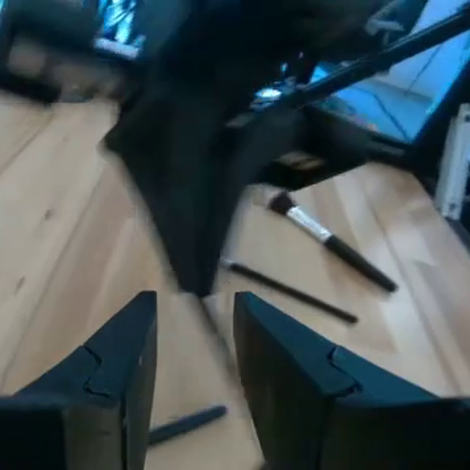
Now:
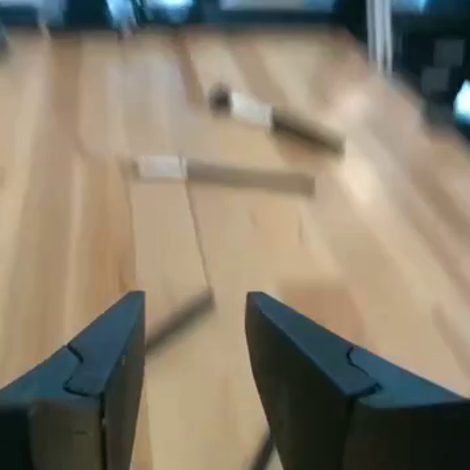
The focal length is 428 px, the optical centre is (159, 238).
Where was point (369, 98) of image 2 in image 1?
[430, 241]
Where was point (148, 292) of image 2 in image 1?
[161, 383]
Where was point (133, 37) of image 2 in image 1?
hidden
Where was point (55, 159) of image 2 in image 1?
[105, 212]
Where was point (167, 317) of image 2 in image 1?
[174, 419]
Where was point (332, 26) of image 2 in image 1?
[402, 161]
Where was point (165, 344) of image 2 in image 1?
[164, 450]
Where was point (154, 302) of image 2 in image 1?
[165, 396]
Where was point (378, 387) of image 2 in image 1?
on the gripper
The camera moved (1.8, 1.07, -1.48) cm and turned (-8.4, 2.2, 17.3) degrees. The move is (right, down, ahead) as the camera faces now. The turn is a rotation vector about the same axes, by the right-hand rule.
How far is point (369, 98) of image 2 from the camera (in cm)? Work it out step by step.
Match in image 1: (430, 241)
Lens distortion: small
With the camera's turn undone = (430, 241) rotated by (8.4, -2.2, -17.3) degrees = (393, 101)
Parallax in x = 393 - 369 = 24 px
Pixels from centre = 393 - 159 = 234 px
Depth = (focal length * move right - pixels from centre * move ahead) / parallax = (428 * 1.8 - 234 * (-1.48)) / 24 = (770.4 - (-346.32)) / 24 = 1116.72 / 24 = 46.5 cm
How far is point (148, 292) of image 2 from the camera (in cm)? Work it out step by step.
Match in image 1: (161, 383)
Lens distortion: small
With the camera's turn undone = (161, 383) rotated by (8.4, -2.2, -17.3) degrees = (177, 312)
Parallax in x = 177 - 148 = 29 px
Pixels from centre = 177 - 159 = 18 px
Depth = (focal length * move right - pixels from centre * move ahead) / parallax = (428 * 1.8 - 18 * (-1.48)) / 29 = (770.4 - (-26.64)) / 29 = 797.04 / 29 = 27.5 cm
